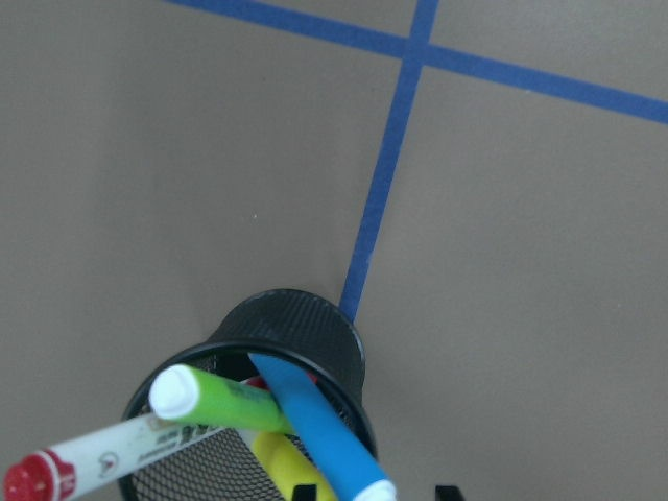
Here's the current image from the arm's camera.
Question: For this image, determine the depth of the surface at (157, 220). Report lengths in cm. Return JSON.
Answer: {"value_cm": 25.1}

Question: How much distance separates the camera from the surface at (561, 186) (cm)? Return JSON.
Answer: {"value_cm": 23.8}

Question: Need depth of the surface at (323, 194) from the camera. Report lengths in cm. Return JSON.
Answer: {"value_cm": 24.5}

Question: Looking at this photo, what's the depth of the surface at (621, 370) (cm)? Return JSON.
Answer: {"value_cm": 24.9}

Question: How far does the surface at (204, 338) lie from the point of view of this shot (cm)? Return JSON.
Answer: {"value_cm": 25.9}

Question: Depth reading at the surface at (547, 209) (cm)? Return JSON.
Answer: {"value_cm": 24.0}

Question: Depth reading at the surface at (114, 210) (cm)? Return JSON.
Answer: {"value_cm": 25.1}

